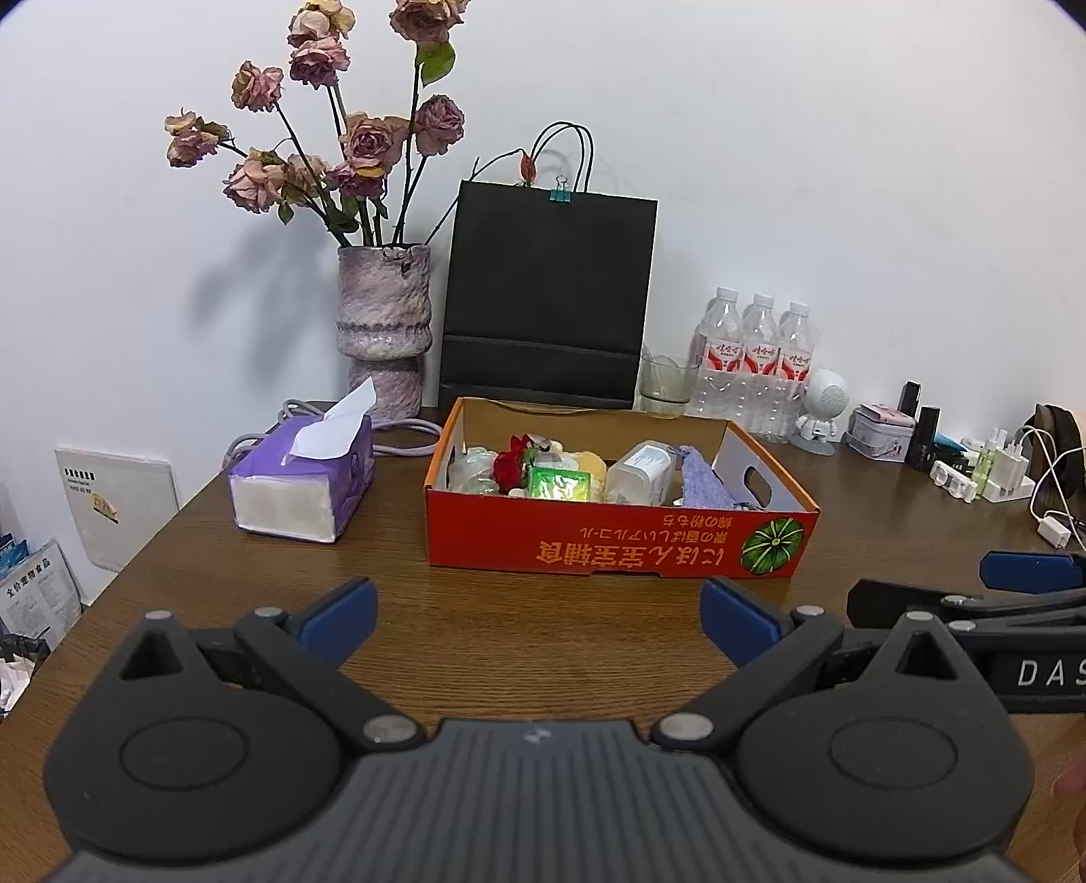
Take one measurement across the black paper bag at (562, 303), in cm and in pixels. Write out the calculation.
Actual span ≈ 24.5 cm
Edge pixels: (445, 292), (645, 312)
Apparent span = √((645 − 445)² + (312 − 292)²) = 201 px
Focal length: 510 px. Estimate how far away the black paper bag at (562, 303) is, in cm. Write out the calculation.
Depth = focal length × actual span ÷ apparent span = 510 × 24.5 ÷ 201 = 62.2 cm
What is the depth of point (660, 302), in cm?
70.9
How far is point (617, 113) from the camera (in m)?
0.594
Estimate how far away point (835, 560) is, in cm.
43.8
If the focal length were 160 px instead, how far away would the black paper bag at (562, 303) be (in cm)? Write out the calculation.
Depth = focal length × actual span ÷ apparent span = 160 × 24.5 ÷ 201 = 19.5 cm
